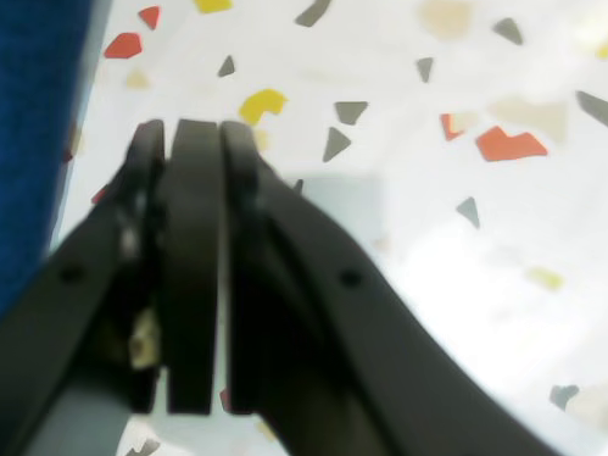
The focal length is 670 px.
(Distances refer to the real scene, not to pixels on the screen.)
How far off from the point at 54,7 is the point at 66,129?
3.5 cm

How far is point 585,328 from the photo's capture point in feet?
0.629

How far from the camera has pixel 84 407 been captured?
72 mm

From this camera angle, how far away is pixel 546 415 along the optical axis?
0.199m

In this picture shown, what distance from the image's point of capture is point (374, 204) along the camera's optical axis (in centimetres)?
19.1

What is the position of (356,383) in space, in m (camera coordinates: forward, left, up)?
(0.070, -0.005, -0.016)

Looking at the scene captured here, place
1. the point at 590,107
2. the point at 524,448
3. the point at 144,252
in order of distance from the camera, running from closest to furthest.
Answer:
the point at 524,448, the point at 144,252, the point at 590,107

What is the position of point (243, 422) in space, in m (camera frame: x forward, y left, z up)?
(0.216, 0.021, -0.063)

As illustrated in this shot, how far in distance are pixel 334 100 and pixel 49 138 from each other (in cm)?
8.6

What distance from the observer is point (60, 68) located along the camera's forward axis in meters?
0.188

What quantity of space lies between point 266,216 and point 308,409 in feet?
0.094

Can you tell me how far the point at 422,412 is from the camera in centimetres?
6.6

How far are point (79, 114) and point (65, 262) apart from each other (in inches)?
4.89

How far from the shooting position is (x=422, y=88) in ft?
0.597

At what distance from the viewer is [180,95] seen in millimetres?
191

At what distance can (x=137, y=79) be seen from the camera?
19.1 centimetres

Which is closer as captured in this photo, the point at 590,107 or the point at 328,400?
the point at 328,400

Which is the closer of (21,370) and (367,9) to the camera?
(21,370)

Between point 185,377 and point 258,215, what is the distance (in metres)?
0.025

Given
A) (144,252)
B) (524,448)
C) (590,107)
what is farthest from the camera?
(590,107)

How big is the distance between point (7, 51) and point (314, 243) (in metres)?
0.139

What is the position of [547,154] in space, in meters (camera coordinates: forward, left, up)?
(0.182, -0.061, 0.019)
